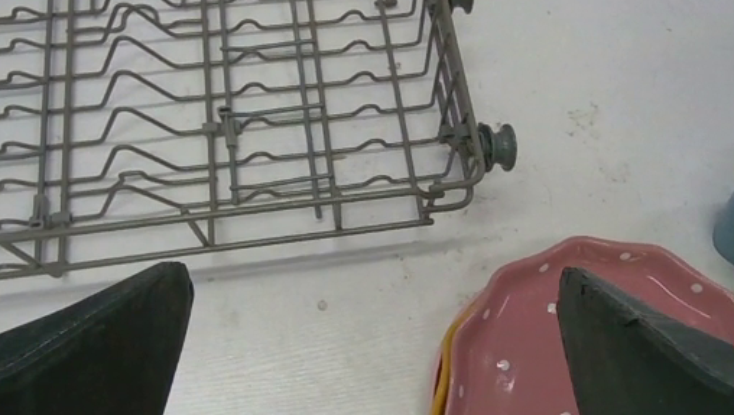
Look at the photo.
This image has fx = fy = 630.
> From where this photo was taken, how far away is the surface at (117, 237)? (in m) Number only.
0.432
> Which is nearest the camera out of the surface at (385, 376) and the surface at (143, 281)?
surface at (143, 281)
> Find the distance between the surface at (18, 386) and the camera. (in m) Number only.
0.085
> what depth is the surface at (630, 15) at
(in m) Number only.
0.523
